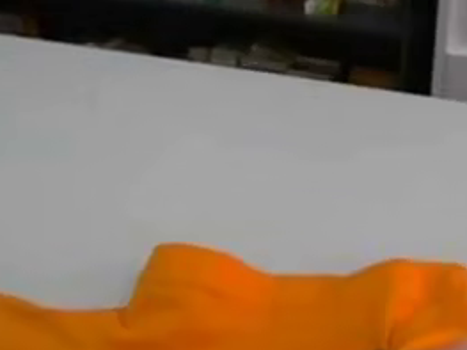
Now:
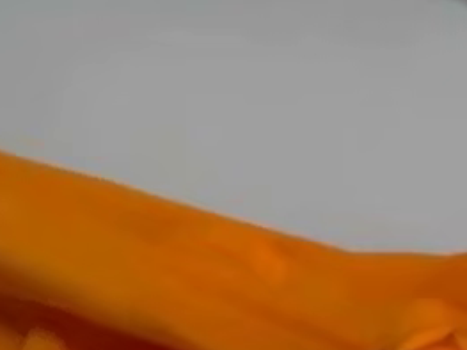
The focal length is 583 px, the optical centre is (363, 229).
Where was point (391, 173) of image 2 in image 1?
out of view
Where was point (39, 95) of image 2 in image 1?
out of view
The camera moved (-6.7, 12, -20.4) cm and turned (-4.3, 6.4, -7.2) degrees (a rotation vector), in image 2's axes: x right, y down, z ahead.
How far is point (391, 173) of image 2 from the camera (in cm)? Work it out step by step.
Match in image 1: out of view, so can't triangulate
Depth by eye ≈ 37.4 cm
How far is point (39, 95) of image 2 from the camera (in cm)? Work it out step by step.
Match in image 1: out of view, so can't triangulate
Depth by eye ≈ 37.0 cm
